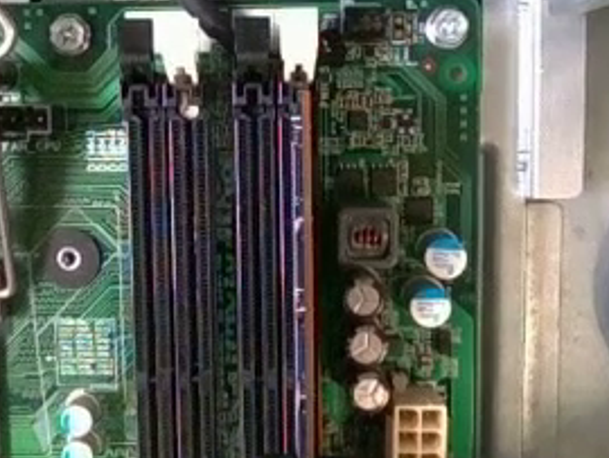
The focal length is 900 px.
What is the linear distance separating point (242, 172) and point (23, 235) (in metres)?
0.047

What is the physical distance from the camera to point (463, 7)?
17.1 centimetres

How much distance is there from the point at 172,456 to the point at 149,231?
0.143 feet

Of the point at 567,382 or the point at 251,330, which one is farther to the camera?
the point at 567,382

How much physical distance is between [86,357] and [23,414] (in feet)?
0.058

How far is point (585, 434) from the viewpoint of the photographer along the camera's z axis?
0.199 meters

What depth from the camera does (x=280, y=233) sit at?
16.3 cm

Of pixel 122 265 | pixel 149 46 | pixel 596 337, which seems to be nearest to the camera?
pixel 149 46

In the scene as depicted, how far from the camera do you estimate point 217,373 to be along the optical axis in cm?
16.8

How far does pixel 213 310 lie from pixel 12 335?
0.042m

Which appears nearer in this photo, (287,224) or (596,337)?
(287,224)

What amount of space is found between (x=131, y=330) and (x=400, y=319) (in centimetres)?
5.3

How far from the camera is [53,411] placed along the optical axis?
17.9 cm

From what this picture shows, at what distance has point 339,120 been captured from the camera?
17.3 centimetres

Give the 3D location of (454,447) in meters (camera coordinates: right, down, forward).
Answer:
(0.030, 0.044, 0.182)

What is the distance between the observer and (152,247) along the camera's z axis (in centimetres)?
17.0

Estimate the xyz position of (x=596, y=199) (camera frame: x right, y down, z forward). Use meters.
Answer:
(0.061, -0.006, 0.192)

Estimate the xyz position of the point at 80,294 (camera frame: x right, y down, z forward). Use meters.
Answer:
(-0.045, 0.013, 0.176)

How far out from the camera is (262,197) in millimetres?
163

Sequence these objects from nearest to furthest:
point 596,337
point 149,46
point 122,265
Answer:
point 149,46 → point 122,265 → point 596,337

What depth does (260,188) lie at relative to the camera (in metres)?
0.162

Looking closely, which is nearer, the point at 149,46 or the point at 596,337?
the point at 149,46

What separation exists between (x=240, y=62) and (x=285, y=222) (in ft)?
0.098
